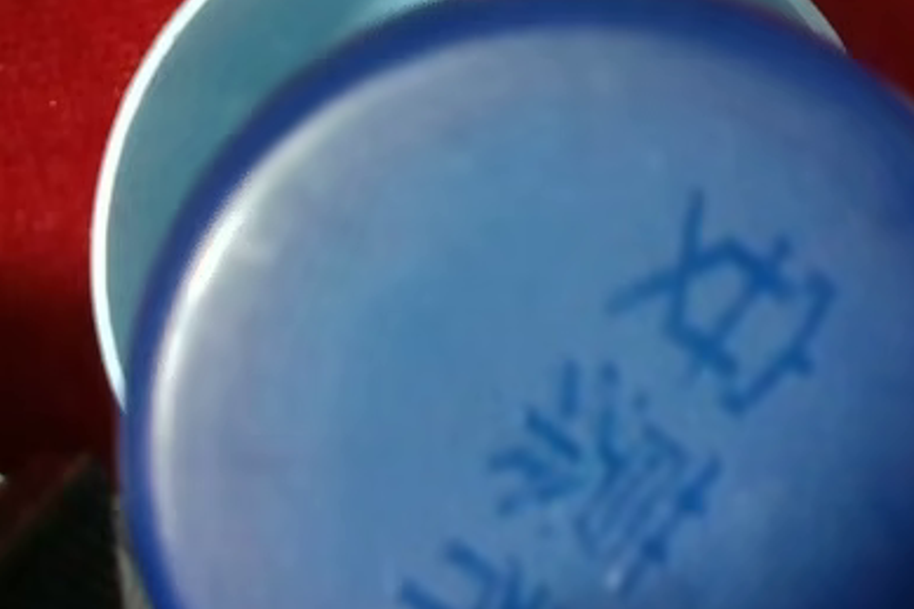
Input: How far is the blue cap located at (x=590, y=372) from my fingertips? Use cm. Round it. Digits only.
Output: 6
